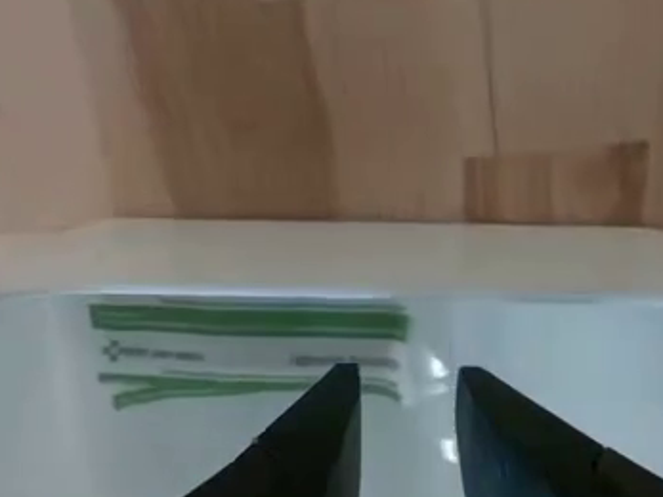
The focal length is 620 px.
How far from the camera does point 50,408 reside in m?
0.179

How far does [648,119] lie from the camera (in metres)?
0.147

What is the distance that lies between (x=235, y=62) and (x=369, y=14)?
34 millimetres

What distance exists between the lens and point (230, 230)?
15.8cm

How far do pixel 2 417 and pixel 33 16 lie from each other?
0.353ft

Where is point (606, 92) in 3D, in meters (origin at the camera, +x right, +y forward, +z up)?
(0.066, 0.147, 0.037)

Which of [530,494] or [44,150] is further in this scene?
[44,150]

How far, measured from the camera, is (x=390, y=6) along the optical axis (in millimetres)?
147

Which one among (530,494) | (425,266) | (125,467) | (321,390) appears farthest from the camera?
(125,467)

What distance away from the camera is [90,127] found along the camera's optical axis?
0.161m

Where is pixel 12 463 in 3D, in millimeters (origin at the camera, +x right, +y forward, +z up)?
(-92, 179, -62)

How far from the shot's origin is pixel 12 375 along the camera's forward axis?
174mm

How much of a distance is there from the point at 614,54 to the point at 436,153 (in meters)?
0.047

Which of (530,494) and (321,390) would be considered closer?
(530,494)

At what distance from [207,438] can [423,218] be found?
88 millimetres

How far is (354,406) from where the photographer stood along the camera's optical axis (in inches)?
3.42

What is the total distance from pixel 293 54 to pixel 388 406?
0.094m

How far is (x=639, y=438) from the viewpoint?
16.2cm

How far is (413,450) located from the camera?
0.172 metres

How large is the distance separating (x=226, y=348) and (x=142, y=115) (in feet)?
0.207

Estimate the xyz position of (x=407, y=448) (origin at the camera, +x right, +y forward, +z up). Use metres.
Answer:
(0.022, 0.171, -0.057)

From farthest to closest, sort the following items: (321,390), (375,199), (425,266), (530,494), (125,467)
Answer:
1. (125,467)
2. (375,199)
3. (425,266)
4. (321,390)
5. (530,494)

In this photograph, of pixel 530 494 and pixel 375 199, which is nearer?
pixel 530 494
